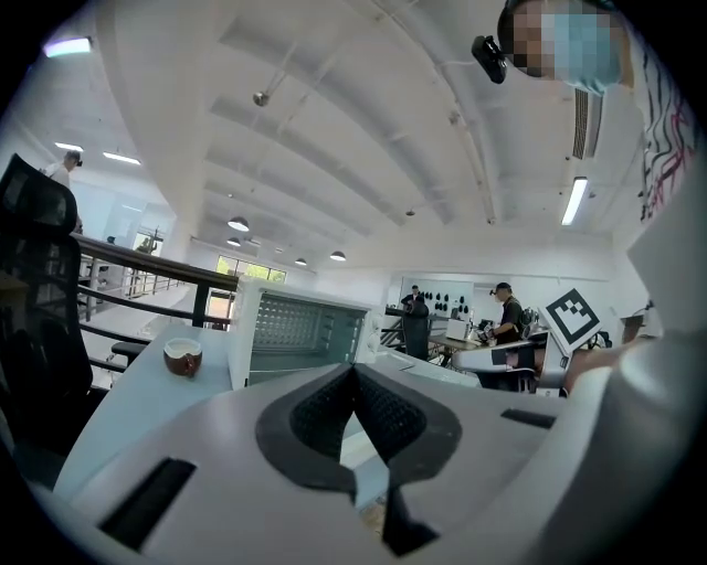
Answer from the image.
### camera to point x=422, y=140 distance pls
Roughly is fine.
around 214 cm

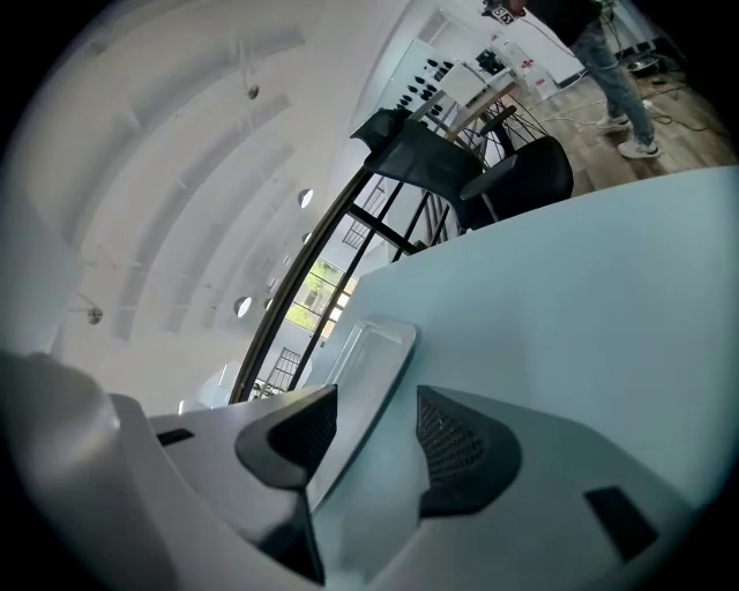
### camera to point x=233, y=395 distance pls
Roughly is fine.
around 56 cm

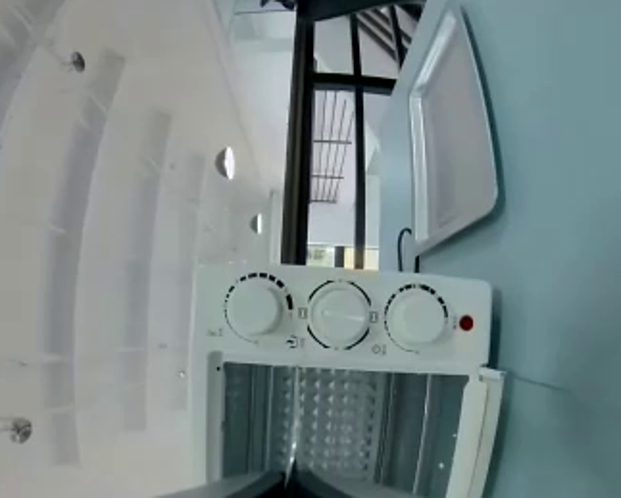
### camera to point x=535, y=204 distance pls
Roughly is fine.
around 22 cm

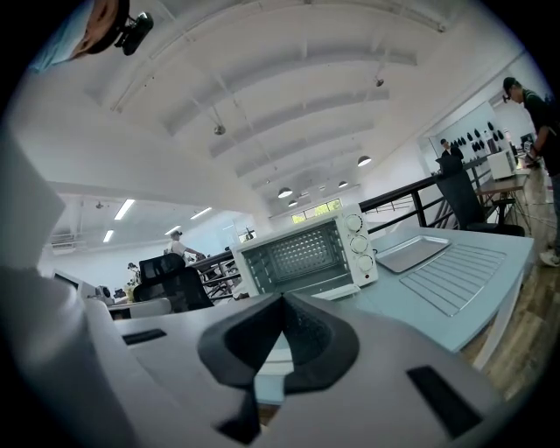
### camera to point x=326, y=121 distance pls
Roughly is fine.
around 313 cm

